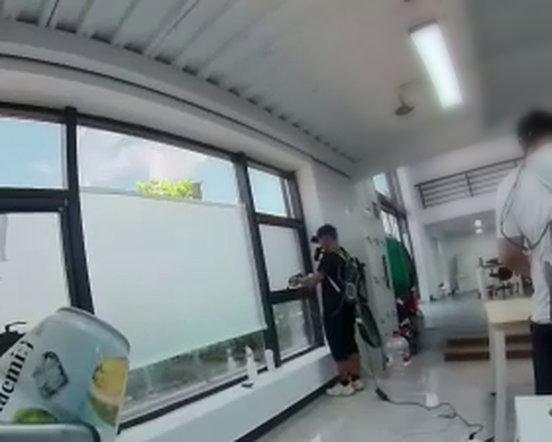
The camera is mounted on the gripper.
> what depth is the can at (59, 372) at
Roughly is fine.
~0.1 m
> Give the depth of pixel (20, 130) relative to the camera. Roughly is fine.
~1.5 m
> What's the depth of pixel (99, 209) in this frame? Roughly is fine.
~1.8 m
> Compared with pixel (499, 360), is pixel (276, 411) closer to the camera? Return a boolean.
False
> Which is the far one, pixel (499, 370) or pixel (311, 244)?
Pixel (311, 244)
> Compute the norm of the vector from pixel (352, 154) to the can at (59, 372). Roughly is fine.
~4.5 m
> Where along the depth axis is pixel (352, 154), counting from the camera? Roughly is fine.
~4.4 m
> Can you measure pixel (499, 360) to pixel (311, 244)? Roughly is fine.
~2.5 m
